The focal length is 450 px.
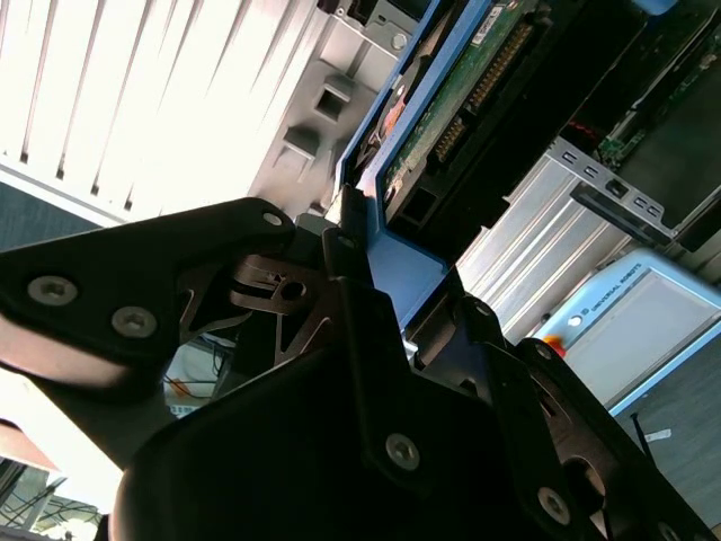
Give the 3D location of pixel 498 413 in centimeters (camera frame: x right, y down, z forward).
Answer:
(2.7, 2.8, 8.6)

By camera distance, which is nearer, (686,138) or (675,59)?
(675,59)

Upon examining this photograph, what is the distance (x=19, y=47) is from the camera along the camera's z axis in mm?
446

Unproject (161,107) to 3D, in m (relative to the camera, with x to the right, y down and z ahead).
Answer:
(-0.213, -0.173, 0.477)

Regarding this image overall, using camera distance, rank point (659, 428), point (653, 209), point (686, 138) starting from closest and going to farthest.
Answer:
1. point (653, 209)
2. point (686, 138)
3. point (659, 428)

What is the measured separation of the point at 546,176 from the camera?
518 mm

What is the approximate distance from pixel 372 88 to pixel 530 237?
0.27 meters

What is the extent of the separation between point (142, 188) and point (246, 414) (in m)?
0.53

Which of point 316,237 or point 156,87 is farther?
point 156,87

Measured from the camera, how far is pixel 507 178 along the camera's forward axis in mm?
123

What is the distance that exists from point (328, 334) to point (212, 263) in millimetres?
28

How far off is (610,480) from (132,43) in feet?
1.72

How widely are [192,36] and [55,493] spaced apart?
237.5 centimetres

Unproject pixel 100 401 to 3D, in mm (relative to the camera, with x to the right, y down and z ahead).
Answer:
(-39, 20, 67)

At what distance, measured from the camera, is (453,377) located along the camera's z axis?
4.33 inches

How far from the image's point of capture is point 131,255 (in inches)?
3.15

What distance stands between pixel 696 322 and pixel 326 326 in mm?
685

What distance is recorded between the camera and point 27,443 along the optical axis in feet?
0.26

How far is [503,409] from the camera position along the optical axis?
0.09m

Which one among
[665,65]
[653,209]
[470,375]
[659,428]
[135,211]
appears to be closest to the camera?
[470,375]

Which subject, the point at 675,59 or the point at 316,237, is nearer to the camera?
the point at 316,237

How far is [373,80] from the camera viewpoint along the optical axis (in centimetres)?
46.2

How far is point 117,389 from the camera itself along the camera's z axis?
0.07 metres
